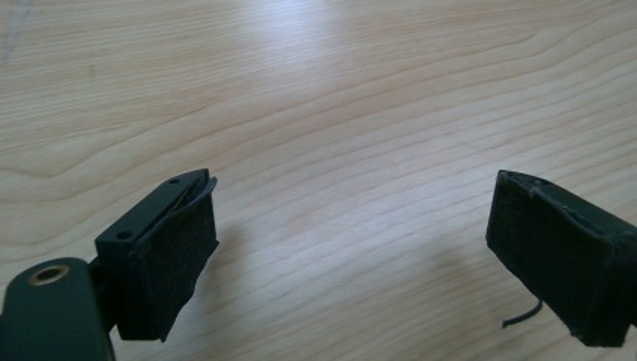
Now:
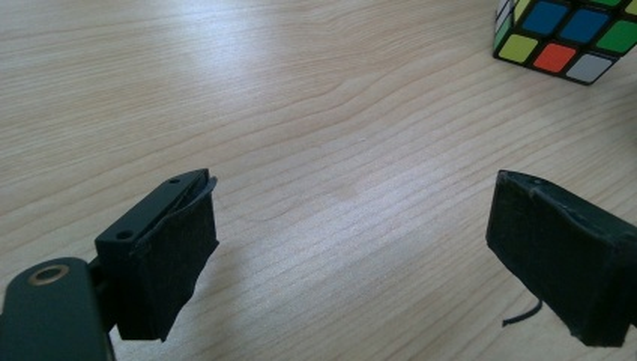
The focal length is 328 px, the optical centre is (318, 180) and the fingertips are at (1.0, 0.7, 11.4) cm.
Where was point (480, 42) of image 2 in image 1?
out of view
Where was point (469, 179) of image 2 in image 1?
out of view
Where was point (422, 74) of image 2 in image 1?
[620, 30]
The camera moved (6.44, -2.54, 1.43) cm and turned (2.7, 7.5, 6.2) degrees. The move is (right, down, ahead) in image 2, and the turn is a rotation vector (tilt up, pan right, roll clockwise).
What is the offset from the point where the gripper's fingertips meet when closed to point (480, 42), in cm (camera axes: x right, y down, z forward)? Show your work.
Match in image 1: out of view, so can't triangulate
Depth by eye ≈ 19.3 cm
Right of the camera = (x − centre x) × depth ÷ focal length = (480 − 318) × 19.3 ÷ 328 = 9.5 cm
Down from the camera = (y − centre y) × depth ÷ focal length = (42 − 180) × 19.3 ÷ 328 = -8.1 cm
Offset = (right, down, depth) − fingertips = (9.5, -8.1, 19.3) − (1.0, 0.7, 11.4) = (8.5, -8.8, 7.9) cm
Would the fingertips close on that exact spot? no
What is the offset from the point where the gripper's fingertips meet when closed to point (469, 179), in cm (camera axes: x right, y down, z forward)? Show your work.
Match in image 1: out of view, so can't triangulate
Depth by eye ≈ 14.0 cm
Right of the camera = (x − centre x) × depth ÷ focal length = (469 − 318) × 14.0 ÷ 328 = 6.4 cm
Down from the camera = (y − centre y) × depth ÷ focal length = (179 − 180) × 14.0 ÷ 328 = 0.0 cm
Offset = (right, down, depth) − fingertips = (6.4, 0.0, 14.0) − (1.0, 0.7, 11.4) = (5.4, -0.7, 2.6) cm
Would the fingertips close on that exact spot? no
